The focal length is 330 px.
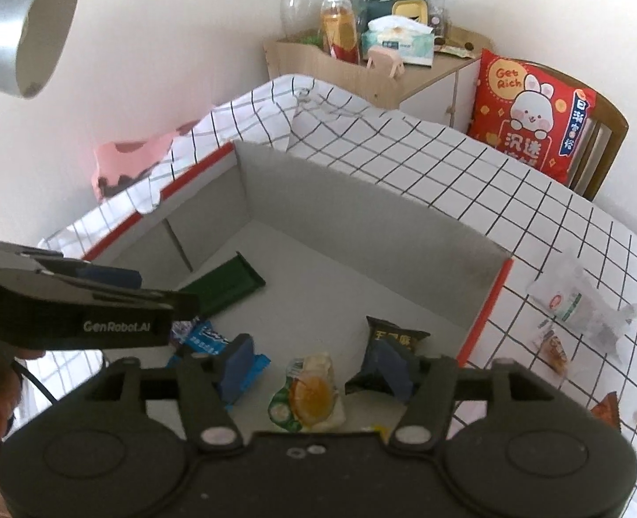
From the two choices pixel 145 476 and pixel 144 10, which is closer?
pixel 145 476

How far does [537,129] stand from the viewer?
69.1 centimetres

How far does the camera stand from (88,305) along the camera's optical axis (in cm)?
9.3

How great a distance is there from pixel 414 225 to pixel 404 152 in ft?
0.829

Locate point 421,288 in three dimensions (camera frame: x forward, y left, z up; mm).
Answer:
(272, -88, -25)

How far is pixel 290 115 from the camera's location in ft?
1.551

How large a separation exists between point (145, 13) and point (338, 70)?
38.5 cm

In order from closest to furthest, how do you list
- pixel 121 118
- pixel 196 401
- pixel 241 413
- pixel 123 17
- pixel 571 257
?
1. pixel 196 401
2. pixel 241 413
3. pixel 571 257
4. pixel 123 17
5. pixel 121 118

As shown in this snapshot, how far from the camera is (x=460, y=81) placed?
0.670 m

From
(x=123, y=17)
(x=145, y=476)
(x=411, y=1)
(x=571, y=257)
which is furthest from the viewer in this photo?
(x=411, y=1)

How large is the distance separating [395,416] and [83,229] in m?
0.437

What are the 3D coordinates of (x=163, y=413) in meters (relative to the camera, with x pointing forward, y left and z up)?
(0.225, 0.126, -0.125)

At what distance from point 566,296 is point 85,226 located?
581mm

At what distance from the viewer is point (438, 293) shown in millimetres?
261

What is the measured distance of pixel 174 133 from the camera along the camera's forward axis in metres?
0.560

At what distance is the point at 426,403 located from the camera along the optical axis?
67 mm

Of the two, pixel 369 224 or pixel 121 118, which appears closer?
pixel 369 224

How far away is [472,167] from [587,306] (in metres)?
0.252

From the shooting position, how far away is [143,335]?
11.9 centimetres

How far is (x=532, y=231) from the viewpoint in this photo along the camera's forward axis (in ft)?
1.086

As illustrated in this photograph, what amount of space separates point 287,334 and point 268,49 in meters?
0.625

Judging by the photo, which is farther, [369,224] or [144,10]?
[144,10]

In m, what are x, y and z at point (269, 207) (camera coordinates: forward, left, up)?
(0.344, 0.052, 0.055)
